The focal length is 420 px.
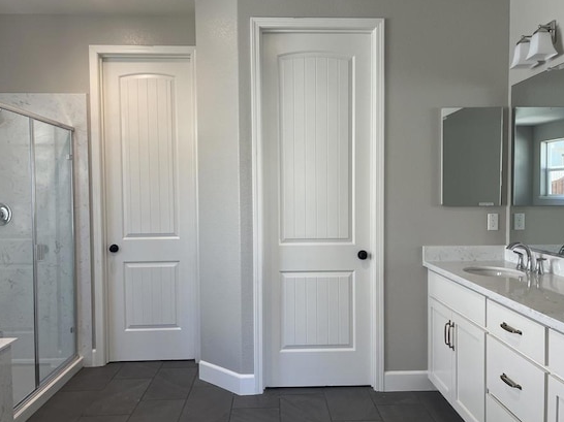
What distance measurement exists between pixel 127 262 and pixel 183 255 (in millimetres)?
432

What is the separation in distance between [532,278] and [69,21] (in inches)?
140

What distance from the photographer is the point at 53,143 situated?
2.93m

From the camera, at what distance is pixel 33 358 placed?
268cm

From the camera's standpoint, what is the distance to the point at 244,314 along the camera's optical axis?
272 centimetres

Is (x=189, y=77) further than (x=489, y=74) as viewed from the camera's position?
Yes

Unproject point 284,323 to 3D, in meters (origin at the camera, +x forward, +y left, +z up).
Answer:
(2.79, -0.02, -0.75)

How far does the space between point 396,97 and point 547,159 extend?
3.14ft

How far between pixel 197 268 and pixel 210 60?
1.54m

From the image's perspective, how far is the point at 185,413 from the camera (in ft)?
8.23

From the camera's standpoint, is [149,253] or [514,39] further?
[149,253]

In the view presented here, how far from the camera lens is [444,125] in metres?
2.69

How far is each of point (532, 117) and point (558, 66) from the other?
0.33 meters

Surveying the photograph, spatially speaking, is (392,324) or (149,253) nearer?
(392,324)

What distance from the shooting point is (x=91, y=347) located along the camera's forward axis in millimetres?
3211

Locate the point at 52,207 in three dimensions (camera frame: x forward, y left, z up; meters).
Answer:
(2.94, 1.61, 0.02)

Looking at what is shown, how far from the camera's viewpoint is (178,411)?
253 cm

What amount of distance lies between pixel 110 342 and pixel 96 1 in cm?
251

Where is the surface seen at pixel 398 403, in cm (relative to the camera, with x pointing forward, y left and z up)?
(259, -73, -120)

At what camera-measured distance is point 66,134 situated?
308 centimetres

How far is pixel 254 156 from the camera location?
106 inches
